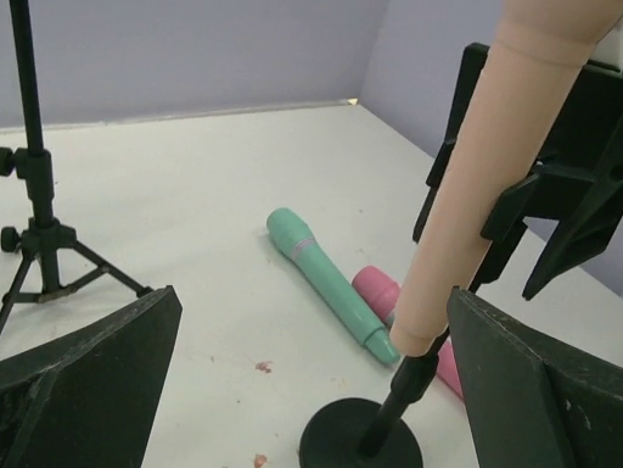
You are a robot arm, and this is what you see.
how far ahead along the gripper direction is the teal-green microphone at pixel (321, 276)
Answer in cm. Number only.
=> 23.5
